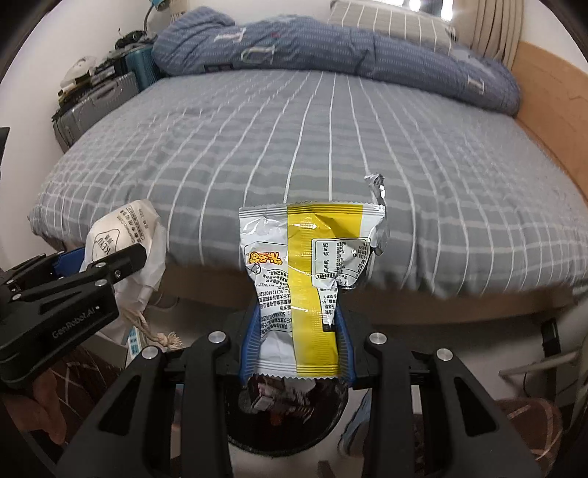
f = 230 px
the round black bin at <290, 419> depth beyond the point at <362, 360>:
35cm
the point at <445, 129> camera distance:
42cm
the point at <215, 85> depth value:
63cm
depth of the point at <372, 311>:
36cm
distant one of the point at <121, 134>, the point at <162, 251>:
the point at <121, 134>
